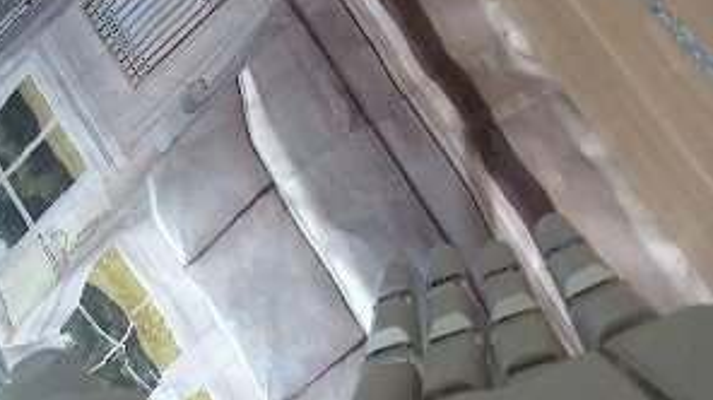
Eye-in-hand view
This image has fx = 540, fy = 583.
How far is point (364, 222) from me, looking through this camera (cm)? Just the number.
57.2
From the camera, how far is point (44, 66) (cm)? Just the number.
85.0
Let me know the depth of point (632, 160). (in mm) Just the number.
490
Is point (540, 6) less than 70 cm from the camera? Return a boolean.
true
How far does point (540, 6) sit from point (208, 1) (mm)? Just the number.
481
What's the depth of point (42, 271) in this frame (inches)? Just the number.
32.2
